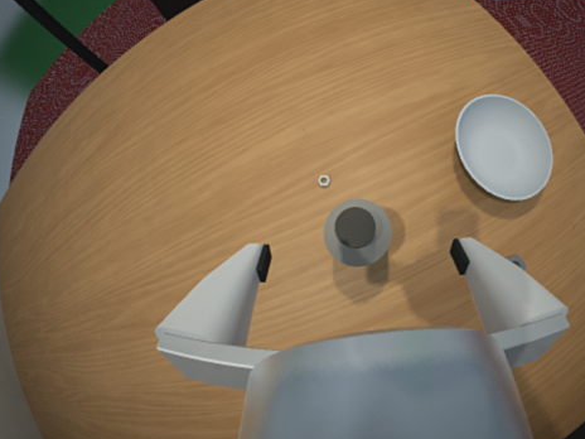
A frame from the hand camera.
> dist the surface at (310, 136) to the bottle at pixel (357, 232)?
~0.198 meters
> dist the surface at (404, 181) to the bowl at pixel (503, 146)?
~0.150 meters
> dist the surface at (313, 313) to the surface at (168, 189)?
~0.284 meters
> dist the surface at (353, 95) to the surface at (115, 100)?
~0.540 meters
> So which is further, the bottle at pixel (357, 232) or the surface at (353, 95)?
The surface at (353, 95)
